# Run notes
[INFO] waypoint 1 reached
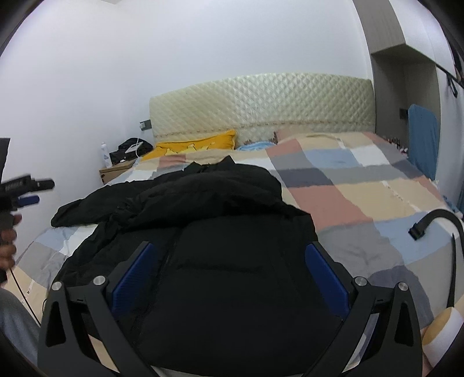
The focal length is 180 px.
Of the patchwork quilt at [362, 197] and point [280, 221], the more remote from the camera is the patchwork quilt at [362, 197].
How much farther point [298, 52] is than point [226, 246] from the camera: 22 inches.
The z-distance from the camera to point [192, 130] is 47 inches.
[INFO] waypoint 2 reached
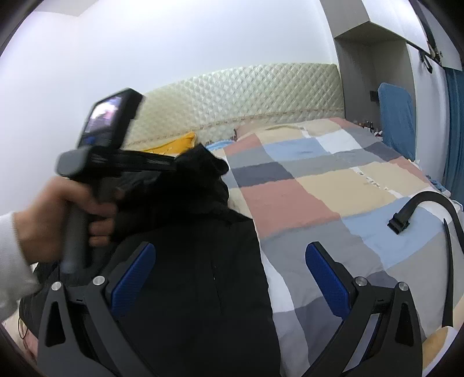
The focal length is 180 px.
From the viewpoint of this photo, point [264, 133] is 32 inches away.
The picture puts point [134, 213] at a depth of 12 inches.
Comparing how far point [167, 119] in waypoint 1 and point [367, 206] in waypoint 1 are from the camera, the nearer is point [367, 206] in waypoint 1.
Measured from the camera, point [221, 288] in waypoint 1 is 9 inches away.
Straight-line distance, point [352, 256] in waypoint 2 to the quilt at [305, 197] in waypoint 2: 8 inches.
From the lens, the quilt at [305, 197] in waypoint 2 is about 16 inches away.
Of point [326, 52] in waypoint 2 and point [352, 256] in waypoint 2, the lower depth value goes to point [352, 256] in waypoint 2.
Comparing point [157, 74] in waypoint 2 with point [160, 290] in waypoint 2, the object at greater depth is point [157, 74] in waypoint 2.
